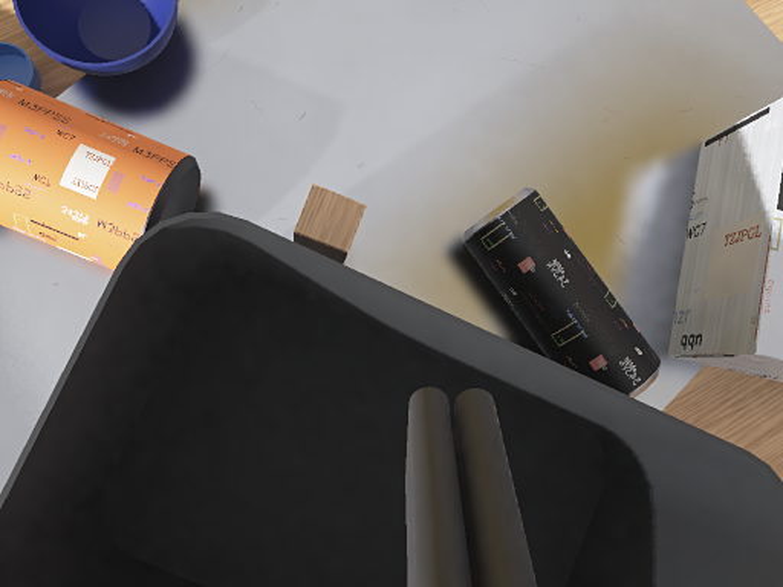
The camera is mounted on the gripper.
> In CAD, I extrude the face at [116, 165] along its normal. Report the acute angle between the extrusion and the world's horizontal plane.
73°
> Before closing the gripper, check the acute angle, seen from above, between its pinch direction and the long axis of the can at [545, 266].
52°
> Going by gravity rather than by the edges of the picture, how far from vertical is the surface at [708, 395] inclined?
90°
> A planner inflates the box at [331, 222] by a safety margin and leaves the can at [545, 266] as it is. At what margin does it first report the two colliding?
6.5 cm
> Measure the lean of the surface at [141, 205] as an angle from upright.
85°
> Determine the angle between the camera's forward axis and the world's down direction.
9°
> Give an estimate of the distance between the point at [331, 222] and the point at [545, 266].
13.1 cm
